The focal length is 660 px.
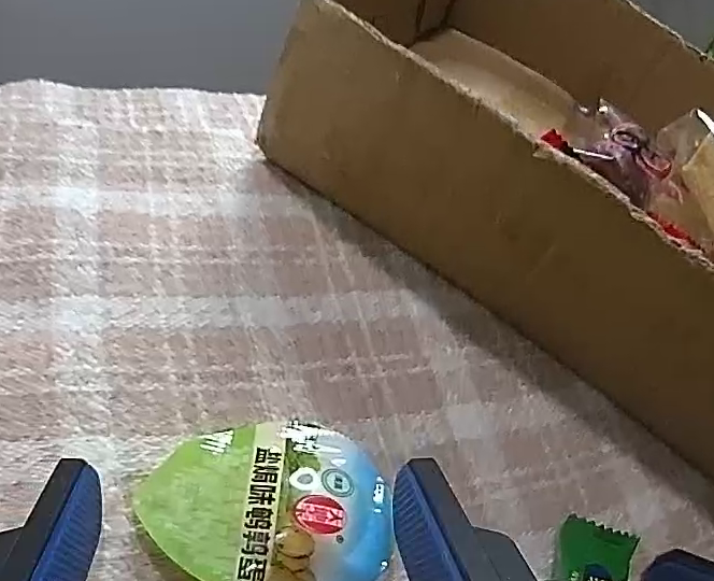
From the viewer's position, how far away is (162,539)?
11.5 centimetres

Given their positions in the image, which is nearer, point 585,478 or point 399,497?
point 399,497

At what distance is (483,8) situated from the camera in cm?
29.3

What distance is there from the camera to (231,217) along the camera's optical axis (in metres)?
0.186

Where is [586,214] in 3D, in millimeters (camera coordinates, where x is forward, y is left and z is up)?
(152, -55, 18)

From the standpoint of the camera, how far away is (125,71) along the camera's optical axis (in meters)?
0.614

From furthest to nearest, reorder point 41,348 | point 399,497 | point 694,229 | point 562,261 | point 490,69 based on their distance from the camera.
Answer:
point 490,69 > point 694,229 > point 562,261 > point 41,348 > point 399,497

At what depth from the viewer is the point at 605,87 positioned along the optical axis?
28.9 cm

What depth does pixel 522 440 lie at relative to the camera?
17.3 centimetres

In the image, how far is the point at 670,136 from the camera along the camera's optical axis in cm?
23.9

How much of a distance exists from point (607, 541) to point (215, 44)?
0.599 meters

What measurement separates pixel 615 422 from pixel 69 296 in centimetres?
16.0

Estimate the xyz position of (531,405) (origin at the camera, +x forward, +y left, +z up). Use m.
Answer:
(0.182, -0.050, -0.032)

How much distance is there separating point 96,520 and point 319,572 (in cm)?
4.3

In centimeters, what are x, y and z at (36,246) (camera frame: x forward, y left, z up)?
(15.5, 8.2, 1.2)

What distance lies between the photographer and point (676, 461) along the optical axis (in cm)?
18.9

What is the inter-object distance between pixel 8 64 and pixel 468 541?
0.639 meters

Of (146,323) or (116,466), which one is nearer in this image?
(116,466)

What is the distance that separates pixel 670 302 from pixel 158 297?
0.424ft

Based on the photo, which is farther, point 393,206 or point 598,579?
point 393,206

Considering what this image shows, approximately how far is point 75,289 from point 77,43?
20.49 inches

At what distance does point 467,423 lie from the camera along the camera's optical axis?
0.171 meters

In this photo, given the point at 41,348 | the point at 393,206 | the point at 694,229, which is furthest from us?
the point at 694,229
